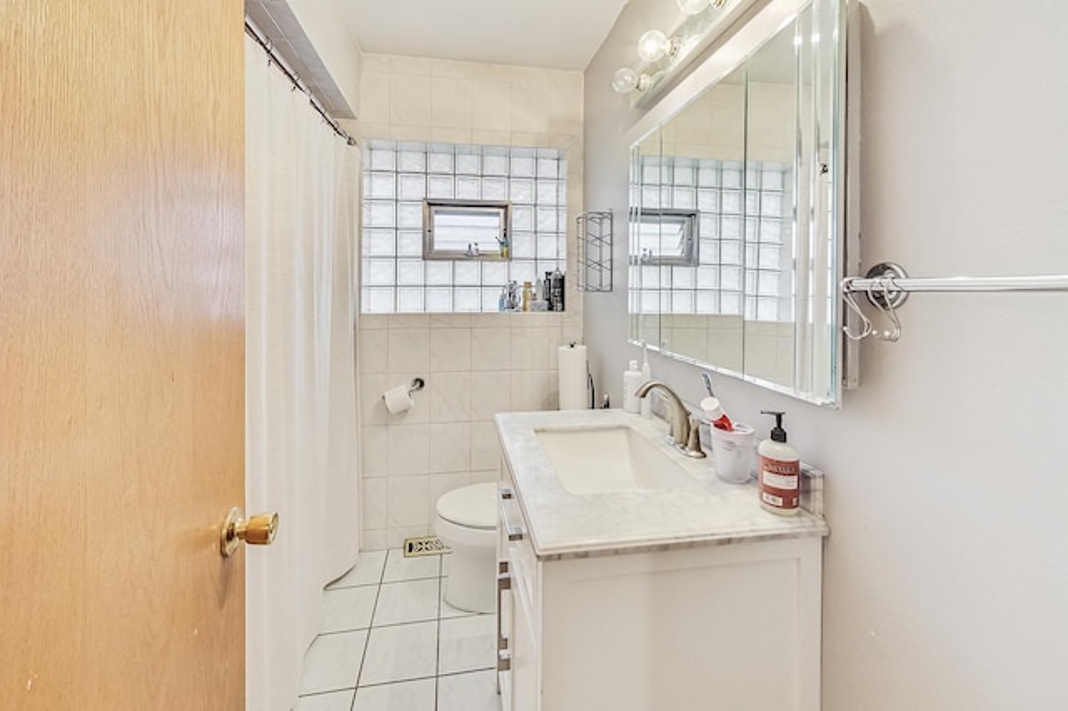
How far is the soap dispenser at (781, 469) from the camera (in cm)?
97.9
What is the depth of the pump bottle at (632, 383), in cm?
183.1
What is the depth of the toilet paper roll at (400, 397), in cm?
251.2
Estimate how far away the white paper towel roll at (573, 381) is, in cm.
243.0
